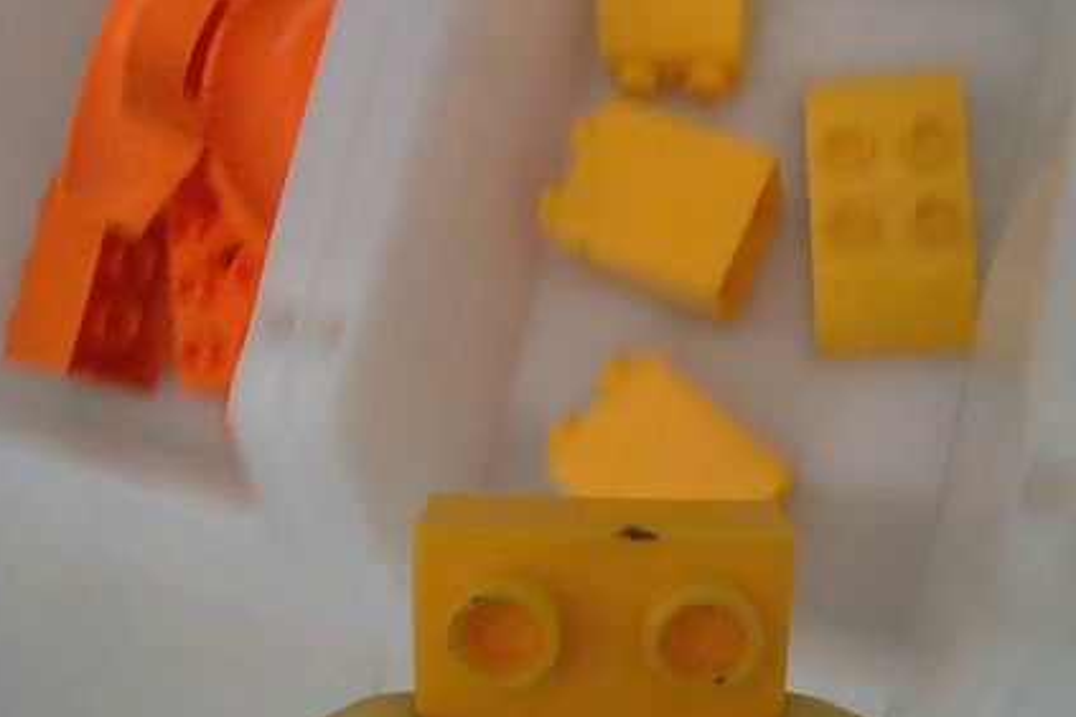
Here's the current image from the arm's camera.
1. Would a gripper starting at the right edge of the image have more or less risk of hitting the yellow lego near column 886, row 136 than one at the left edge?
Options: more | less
more
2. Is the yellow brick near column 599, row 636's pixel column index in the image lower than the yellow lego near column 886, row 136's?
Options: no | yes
yes
